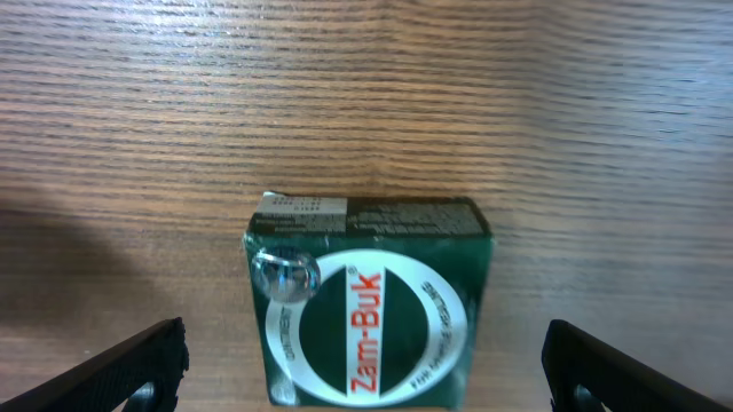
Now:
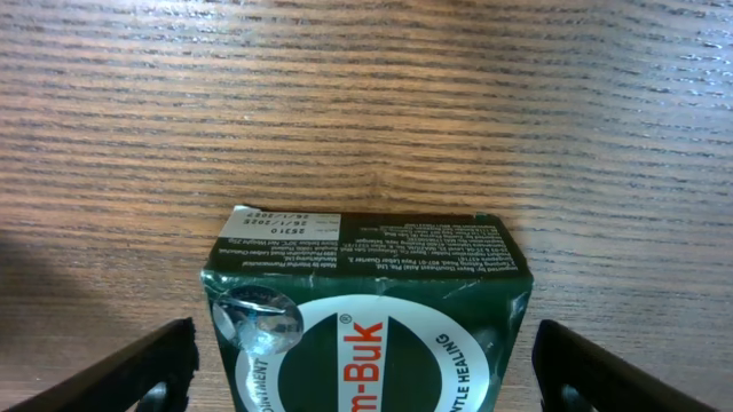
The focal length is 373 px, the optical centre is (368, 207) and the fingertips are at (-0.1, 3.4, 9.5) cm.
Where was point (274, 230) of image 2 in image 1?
[296, 208]
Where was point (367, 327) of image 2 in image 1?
[369, 277]
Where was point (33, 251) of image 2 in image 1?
[99, 234]
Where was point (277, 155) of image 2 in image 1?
[298, 151]
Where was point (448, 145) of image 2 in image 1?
[429, 142]
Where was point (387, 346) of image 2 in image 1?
[385, 293]
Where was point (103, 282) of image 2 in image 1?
[152, 260]
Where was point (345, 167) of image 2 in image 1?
[350, 160]
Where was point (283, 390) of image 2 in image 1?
[303, 336]
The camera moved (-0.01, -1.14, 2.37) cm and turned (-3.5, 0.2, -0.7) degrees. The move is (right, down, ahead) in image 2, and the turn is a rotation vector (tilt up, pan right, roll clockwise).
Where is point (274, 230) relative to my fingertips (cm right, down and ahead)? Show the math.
In image 1: (296, 208)
Lens distortion: small
Corrected for the turn = (296, 208) rotated by (3.5, -0.2, 0.7) degrees = (295, 184)
Shift in y = 184 - 230 = -46 px
Pixels from centre = 184 - 207 = -23 px
Depth = (focal length × move down - pixels from centre × move ahead) / shift = (373 × (-1.14) - (-23) × 2.37) / (-46) = (-425.22 - (-54.51)) / (-46) = -370.71 / (-46) = 8.1 cm
Right of the camera = (x - centre x) × depth / focal length = (274 - 368) × 8.1 / 373 = -2.0 cm
Down from the camera = (y - centre y) × depth / focal length = (230 - 207) × 8.1 / 373 = 0.5 cm
From the fingertips = (right, down, depth) - fingertips = (-2.0, 0.5, 8.1) - (-0.1, 3.4, 9.5) = (-1.9, -2.9, -1.4) cm
Between the fingers? no
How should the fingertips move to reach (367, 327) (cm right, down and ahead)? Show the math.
In image 1: (369, 277)
Lens distortion: small
Corrected for the turn = (369, 277) rotated by (3.5, -0.2, 0.7) degrees = (367, 254)
Shift in y = 254 - 327 = -73 px
Pixels from centre = 254 - 207 = 47 px
Depth = (focal length × move down - pixels from centre × move ahead) / shift = (373 × (-1.14) - 47 × 2.37) / (-73) = (-425.22 - 111.39) / (-73) = -536.61 / (-73) = 7.4 cm
Right of the camera = (x - centre x) × depth / focal length = (367 - 368) × 7.4 / 373 = 0.0 cm
Down from the camera = (y - centre y) × depth / focal length = (327 - 207) × 7.4 / 373 = 2.4 cm
From the fingertips = (right, down, depth) - fingertips = (0.0, 2.4, 7.4) - (-0.1, 3.4, 9.5) = (0.1, -1.0, -2.1) cm
Between the fingers? no
